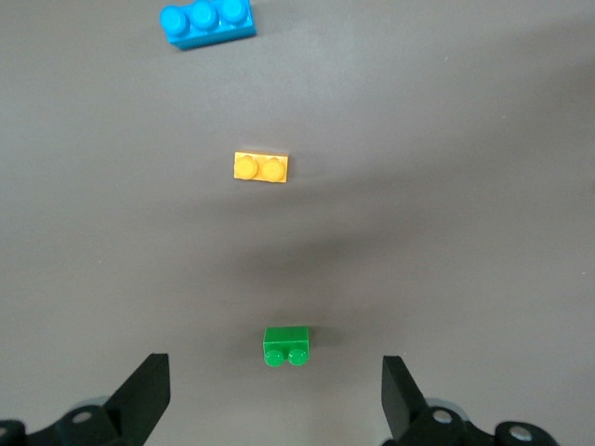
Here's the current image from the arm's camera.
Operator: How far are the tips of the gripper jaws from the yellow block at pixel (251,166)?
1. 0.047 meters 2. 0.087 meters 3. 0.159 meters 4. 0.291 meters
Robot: 4
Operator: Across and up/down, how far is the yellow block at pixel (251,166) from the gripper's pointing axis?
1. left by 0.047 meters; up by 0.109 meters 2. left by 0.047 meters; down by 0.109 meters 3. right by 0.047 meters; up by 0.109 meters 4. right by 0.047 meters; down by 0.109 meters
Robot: 1
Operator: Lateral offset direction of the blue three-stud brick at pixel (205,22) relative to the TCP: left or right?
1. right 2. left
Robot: 2
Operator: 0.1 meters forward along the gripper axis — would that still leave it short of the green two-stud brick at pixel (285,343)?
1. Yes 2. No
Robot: 1
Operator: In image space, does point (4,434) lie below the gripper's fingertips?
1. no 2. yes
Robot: 2
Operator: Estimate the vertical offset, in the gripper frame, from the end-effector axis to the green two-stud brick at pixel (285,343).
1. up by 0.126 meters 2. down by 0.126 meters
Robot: 2
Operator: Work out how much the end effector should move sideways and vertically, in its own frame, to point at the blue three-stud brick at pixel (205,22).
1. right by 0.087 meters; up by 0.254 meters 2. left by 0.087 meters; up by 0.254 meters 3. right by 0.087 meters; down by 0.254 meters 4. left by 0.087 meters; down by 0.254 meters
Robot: 2
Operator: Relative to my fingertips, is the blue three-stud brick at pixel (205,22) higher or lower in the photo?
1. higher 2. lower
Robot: 1
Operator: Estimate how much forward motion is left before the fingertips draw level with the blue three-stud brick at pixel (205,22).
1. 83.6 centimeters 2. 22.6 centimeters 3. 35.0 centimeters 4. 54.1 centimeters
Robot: 2
